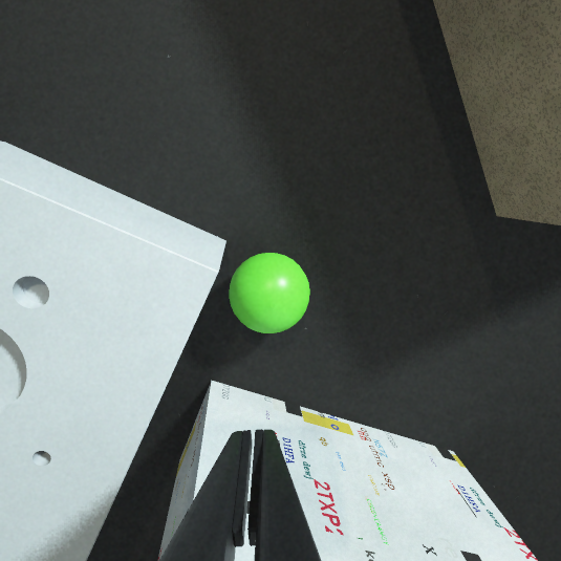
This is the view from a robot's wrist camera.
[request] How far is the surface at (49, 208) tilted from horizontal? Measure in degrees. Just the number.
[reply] 1
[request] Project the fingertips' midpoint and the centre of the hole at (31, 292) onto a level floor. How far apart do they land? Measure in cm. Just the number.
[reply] 7.7
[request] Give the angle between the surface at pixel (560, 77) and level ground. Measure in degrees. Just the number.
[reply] 90
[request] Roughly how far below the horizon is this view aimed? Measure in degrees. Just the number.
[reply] 74
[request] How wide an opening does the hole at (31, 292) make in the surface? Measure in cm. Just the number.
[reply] 1.1
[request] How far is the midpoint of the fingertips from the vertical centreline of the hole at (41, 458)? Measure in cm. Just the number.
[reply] 8.5
